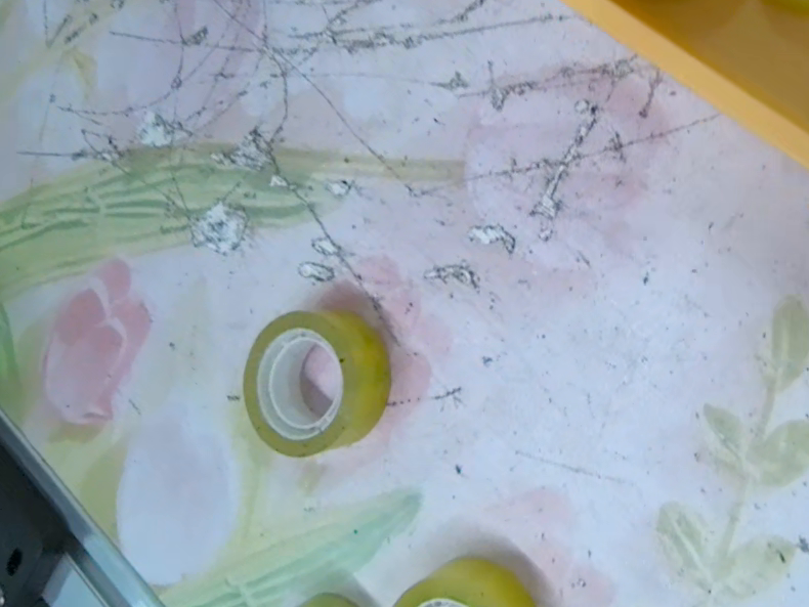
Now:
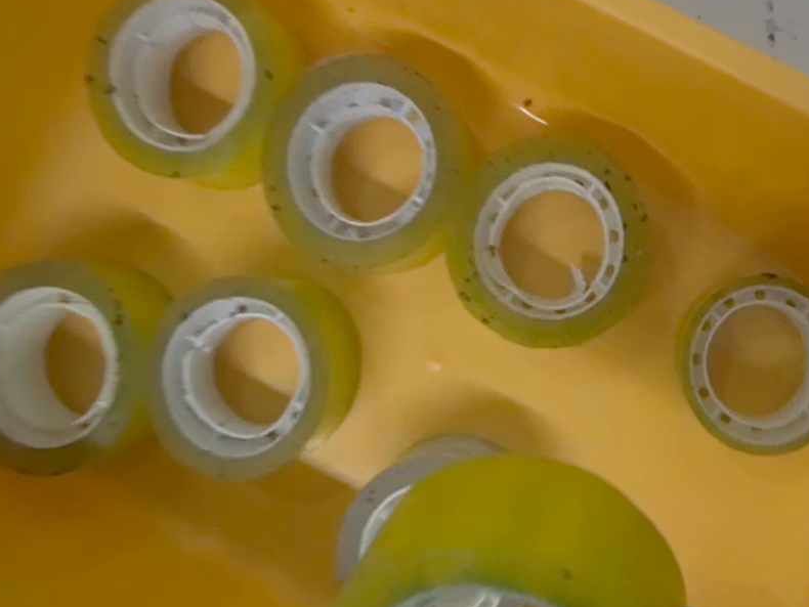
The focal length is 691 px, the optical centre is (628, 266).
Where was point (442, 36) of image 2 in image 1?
out of view
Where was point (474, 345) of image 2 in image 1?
out of view
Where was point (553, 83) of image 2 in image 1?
out of view
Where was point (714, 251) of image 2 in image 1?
out of view
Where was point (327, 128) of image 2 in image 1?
out of view
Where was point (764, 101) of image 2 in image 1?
out of view
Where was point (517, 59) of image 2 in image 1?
out of view
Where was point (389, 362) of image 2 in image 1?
out of view
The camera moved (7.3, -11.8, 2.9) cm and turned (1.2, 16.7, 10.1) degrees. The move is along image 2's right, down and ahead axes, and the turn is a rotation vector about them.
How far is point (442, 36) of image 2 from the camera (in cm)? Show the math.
Same point in image 1: out of view, so can't triangulate
Depth by eye ≈ 17.9 cm
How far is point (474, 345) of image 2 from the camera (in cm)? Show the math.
Same point in image 1: out of view, so can't triangulate
Depth by eye ≈ 18.4 cm
